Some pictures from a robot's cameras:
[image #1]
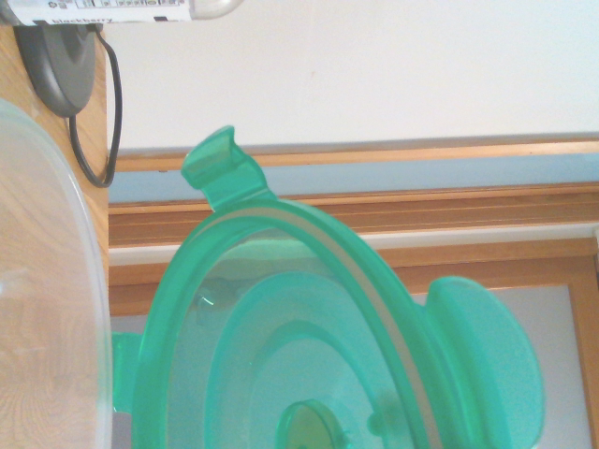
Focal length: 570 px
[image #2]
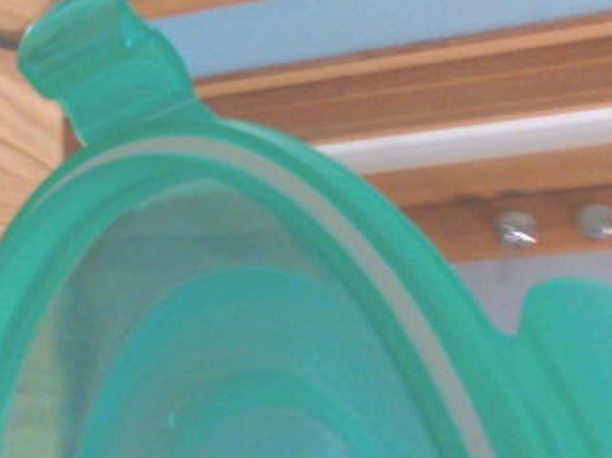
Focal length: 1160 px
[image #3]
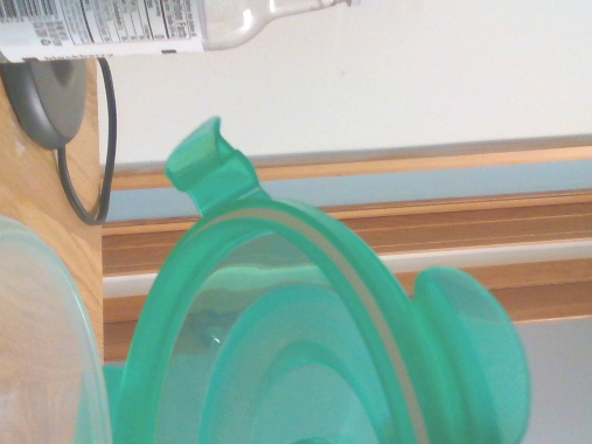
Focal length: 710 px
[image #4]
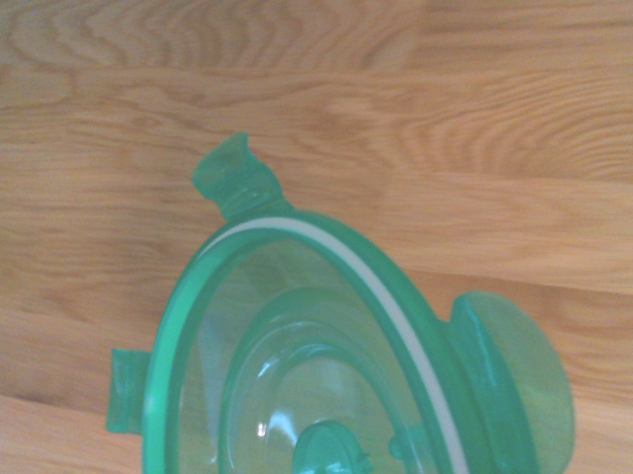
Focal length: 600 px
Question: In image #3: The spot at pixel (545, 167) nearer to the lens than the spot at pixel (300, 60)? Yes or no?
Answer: No

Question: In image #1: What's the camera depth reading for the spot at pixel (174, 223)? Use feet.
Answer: 5.8 ft

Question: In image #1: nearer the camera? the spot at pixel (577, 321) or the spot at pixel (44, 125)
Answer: The spot at pixel (44, 125)

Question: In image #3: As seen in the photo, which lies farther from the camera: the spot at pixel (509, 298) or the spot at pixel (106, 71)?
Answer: The spot at pixel (509, 298)

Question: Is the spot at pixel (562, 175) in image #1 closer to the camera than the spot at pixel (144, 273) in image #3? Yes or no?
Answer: Yes

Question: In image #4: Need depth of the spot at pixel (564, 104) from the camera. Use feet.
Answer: 0.9 ft

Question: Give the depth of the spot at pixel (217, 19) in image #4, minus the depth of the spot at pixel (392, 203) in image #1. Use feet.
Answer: -4.3 ft

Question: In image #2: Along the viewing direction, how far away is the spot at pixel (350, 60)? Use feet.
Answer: 5.6 ft

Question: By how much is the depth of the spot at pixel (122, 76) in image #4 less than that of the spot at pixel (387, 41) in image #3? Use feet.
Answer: 1.0 ft

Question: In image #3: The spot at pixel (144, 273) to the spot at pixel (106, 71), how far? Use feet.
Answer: 4.2 ft

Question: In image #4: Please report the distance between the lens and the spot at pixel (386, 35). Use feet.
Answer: 1.0 ft

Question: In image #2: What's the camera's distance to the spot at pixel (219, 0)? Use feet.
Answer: 3.2 ft

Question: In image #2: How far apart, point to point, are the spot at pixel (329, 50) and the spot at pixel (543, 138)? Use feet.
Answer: 1.2 ft

